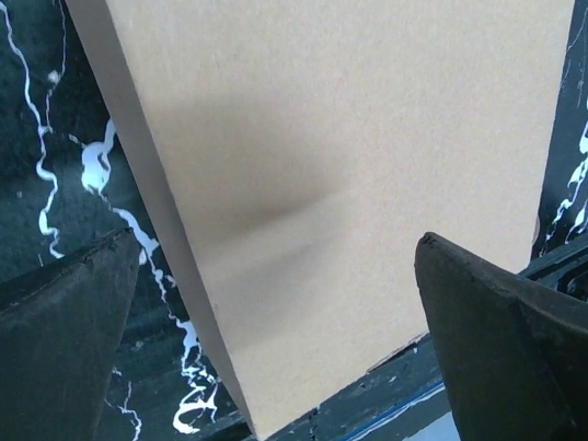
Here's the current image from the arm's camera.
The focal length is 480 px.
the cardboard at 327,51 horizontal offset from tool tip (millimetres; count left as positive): -16
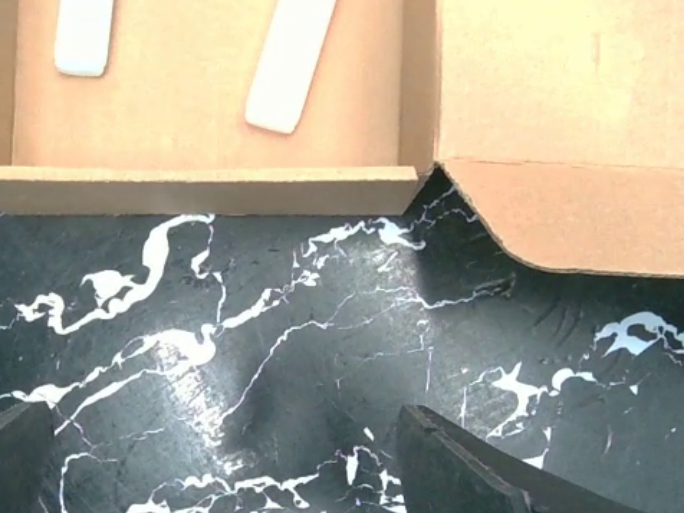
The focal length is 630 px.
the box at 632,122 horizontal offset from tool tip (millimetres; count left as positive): -136
